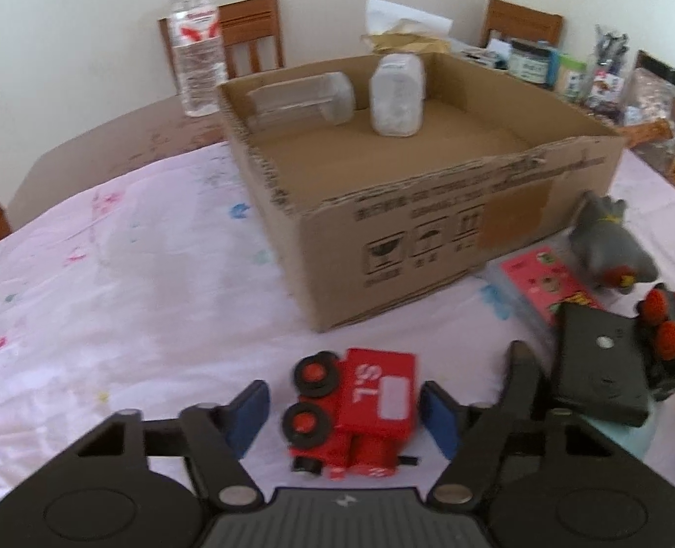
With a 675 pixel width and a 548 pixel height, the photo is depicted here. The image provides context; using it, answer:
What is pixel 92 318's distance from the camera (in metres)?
0.193

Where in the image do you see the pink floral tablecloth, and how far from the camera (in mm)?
[105, 291], 208 mm

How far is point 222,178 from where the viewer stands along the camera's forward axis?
11.64 inches

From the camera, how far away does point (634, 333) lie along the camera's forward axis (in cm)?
13.8

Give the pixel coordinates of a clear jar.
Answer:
(301, 100)

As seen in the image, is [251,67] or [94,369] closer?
[94,369]

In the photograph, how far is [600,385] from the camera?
0.394ft

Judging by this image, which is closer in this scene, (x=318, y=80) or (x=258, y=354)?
(x=258, y=354)

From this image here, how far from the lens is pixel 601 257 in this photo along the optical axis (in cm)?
16.7

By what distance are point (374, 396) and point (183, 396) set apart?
3.69 inches

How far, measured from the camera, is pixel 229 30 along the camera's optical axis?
932 millimetres

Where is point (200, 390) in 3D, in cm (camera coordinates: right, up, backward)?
(-6.7, -5.5, -16.1)

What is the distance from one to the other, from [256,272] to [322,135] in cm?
16.4

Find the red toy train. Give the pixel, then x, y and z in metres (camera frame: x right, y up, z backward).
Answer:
(355, 411), at (0.006, -0.049, -0.123)

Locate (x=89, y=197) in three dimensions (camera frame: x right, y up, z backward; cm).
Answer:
(-24.8, 8.1, -30.0)

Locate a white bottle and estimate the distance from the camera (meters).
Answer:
(397, 100), 0.282 meters

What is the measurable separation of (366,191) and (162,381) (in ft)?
0.435

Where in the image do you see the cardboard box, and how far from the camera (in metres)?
(448,247), 0.177 metres

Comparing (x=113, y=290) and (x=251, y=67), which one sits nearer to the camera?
(x=113, y=290)

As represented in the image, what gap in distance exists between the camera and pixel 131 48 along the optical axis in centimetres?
86.0

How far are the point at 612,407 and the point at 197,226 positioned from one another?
0.887 feet

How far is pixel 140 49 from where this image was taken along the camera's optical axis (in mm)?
876
